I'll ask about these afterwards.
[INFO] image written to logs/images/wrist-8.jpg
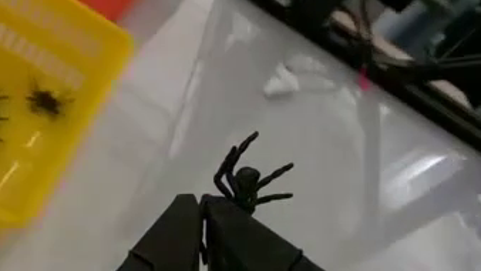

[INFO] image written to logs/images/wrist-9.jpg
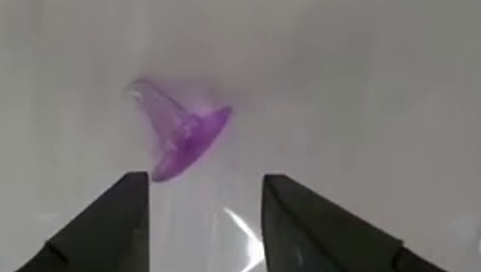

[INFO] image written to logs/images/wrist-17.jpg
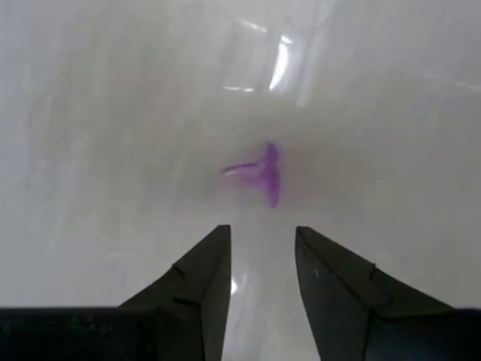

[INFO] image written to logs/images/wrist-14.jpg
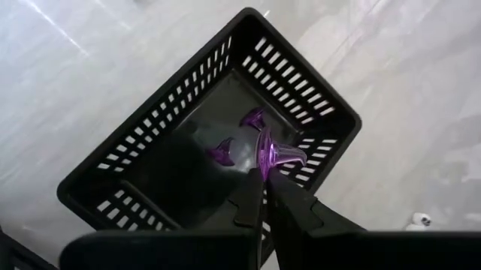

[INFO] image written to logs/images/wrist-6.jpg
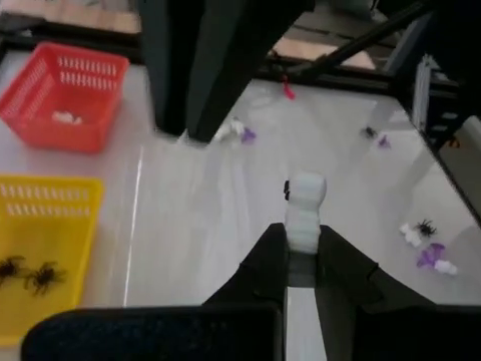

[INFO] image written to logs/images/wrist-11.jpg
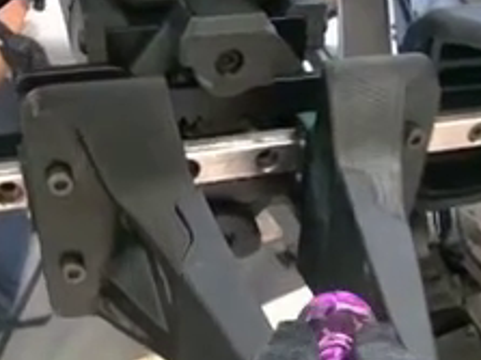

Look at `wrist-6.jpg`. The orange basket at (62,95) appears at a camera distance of 489 millimeters.
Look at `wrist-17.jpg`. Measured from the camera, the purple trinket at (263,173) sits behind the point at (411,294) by 58 millimeters.
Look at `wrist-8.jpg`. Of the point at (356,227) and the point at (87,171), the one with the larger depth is the point at (356,227).
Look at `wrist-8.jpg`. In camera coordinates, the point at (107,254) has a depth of 236 millimeters.
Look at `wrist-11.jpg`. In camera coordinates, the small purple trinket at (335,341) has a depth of 100 millimeters.
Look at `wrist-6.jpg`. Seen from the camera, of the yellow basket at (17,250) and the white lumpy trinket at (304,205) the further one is the yellow basket.
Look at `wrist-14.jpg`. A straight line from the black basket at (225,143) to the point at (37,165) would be 132 millimeters long.
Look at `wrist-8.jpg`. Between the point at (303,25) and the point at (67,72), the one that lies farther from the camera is the point at (303,25).
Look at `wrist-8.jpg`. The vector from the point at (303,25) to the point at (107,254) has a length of 424 millimeters.
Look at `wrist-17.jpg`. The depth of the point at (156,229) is 120 millimeters.
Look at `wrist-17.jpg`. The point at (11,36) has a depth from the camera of 94 millimeters.
